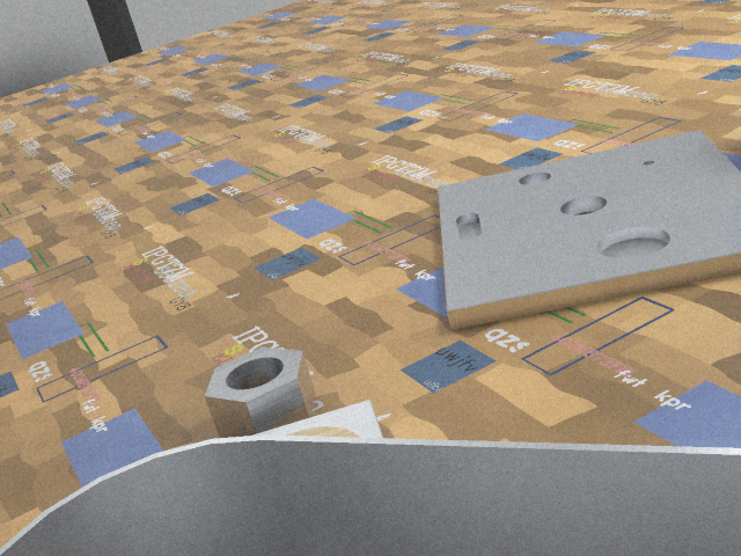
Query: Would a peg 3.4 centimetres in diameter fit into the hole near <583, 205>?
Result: no
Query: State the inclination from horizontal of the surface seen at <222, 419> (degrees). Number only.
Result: 90
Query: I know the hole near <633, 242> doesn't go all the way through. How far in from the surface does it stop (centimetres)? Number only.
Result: 0.6
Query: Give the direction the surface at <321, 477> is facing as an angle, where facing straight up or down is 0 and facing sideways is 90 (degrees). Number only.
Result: 90
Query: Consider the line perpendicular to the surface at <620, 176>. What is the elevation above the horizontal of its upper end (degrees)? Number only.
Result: 90
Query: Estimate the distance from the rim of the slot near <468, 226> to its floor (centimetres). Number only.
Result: 0.5
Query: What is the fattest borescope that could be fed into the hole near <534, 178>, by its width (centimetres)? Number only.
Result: 1.8
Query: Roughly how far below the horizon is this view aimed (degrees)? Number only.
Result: 23
